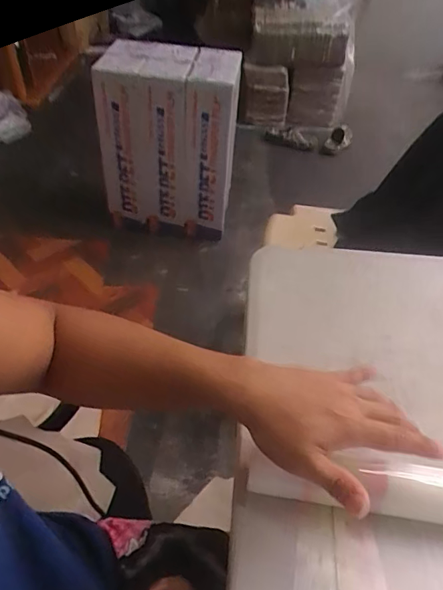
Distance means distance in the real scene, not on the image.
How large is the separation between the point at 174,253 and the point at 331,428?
1545mm

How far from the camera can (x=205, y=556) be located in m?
0.557

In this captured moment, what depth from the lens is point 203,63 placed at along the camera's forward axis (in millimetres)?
1724

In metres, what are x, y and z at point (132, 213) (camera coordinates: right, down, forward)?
(-0.370, -0.342, 1.939)

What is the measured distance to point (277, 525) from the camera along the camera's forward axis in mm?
398

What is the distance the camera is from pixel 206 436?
1.258 meters

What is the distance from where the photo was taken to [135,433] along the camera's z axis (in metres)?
1.287

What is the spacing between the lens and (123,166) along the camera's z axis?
5.901ft

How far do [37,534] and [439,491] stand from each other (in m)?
0.329

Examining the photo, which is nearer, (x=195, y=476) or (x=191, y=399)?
(x=191, y=399)

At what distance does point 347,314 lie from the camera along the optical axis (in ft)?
1.975

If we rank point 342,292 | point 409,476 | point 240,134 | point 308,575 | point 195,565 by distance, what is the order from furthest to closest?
1. point 240,134
2. point 342,292
3. point 195,565
4. point 409,476
5. point 308,575

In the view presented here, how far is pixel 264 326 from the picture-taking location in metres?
0.625

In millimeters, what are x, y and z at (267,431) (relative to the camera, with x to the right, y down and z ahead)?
(36, 107, 364)

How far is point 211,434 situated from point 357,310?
77.6 cm

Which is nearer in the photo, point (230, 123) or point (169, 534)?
point (169, 534)

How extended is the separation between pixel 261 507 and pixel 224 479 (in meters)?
0.854

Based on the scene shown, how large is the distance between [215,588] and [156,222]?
1589mm

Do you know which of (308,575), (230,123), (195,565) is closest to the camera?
(308,575)

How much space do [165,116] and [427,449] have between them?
4.981ft

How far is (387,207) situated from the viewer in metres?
1.227

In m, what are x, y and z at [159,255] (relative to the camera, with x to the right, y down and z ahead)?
(-0.254, -0.163, 1.904)
